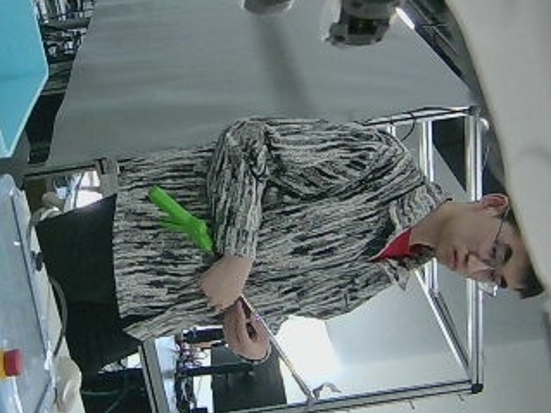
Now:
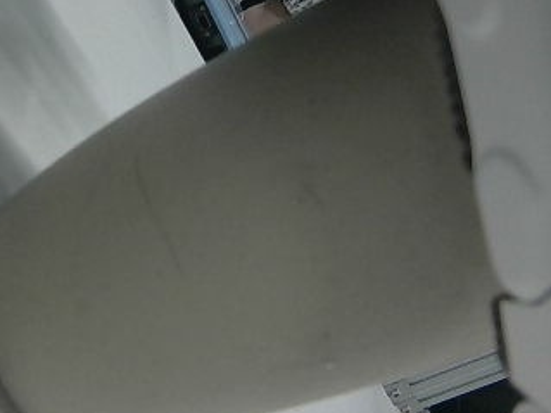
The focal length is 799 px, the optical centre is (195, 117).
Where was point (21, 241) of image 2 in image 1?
out of view
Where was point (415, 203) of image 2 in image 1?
out of view
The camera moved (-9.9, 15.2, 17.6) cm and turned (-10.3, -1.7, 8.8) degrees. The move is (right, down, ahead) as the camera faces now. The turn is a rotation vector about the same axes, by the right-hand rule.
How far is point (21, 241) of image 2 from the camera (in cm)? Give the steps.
In image 1: out of view, so can't triangulate
Depth ≈ 15.7 cm
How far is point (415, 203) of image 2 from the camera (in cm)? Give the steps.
In image 1: out of view, so can't triangulate
Depth ≈ 11.2 cm
